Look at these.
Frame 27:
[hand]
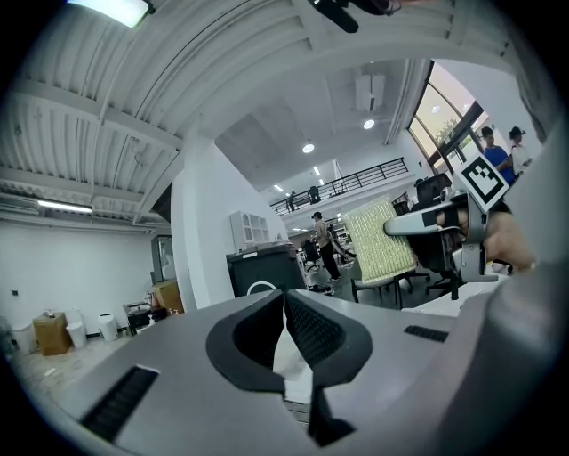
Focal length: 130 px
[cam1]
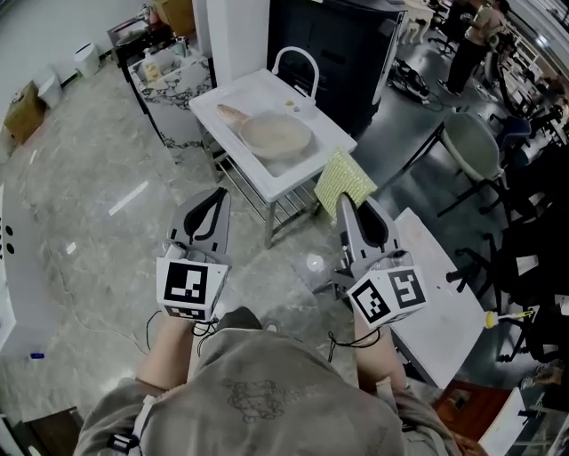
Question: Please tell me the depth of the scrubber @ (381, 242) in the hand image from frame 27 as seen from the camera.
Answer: I'd say 0.6 ft.

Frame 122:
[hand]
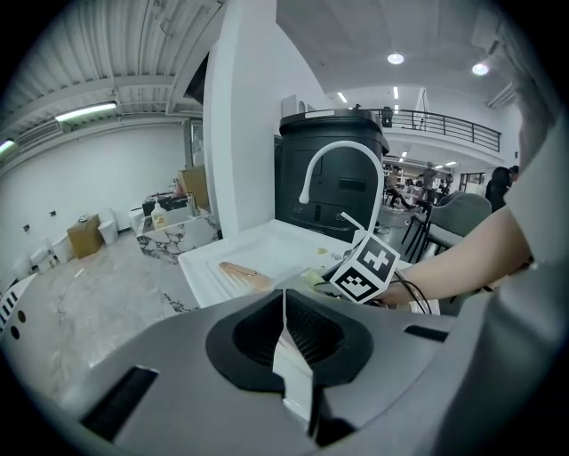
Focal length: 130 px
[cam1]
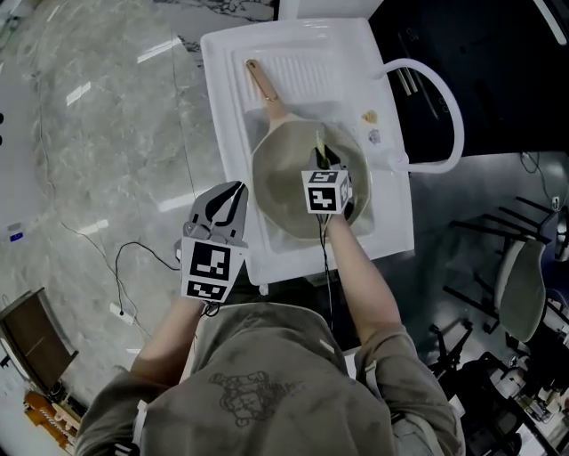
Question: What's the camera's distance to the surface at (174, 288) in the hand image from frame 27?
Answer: Roughly 4.7 ft.

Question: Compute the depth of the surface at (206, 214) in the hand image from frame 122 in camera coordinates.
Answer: About 2.6 ft.

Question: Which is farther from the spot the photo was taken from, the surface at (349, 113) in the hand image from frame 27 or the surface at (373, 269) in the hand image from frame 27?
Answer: the surface at (349, 113) in the hand image from frame 27

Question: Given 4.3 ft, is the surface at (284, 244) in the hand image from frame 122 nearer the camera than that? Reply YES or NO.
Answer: YES

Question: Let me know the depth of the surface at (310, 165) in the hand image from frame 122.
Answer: Roughly 1.2 ft.

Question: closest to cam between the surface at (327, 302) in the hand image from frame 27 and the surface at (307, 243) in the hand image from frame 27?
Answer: I'd say the surface at (327, 302) in the hand image from frame 27.

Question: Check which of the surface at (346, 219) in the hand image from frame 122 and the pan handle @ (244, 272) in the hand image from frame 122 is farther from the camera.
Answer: The surface at (346, 219) in the hand image from frame 122, by depth.

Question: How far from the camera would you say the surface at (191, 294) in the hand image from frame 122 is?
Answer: It's 2.5 ft away.

